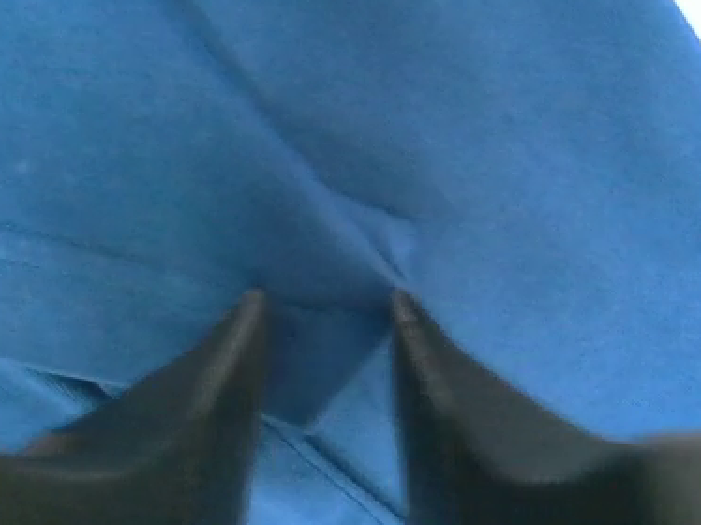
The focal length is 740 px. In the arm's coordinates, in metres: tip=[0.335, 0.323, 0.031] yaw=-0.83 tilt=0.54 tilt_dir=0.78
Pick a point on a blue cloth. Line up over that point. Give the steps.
Blue cloth: pixel (117, 40)
Spot straight below the gripper: (325, 307)
Offset right in the image ≈ -0.037 m
Offset up in the image ≈ 0.053 m
Image right, in the arm's axes = (cos(yaw), sin(yaw)) = (cos(-0.83), sin(-0.83)) = (0.675, -0.738)
Image up, in the arm's axes = (-sin(yaw), cos(yaw)) = (0.738, 0.675)
Move = offset right × image right + offset up × image up = -0.037 × (0.675, -0.738) + 0.053 × (0.738, 0.675) = (0.014, 0.063) m
New position = tip + move = (0.335, 0.323) + (0.014, 0.063) = (0.349, 0.386) m
Distance to move = √(0.014² + 0.063²) = 0.065 m
Lined up before moving (within 0.02 m)? 0.065 ≥ 0.02, so no
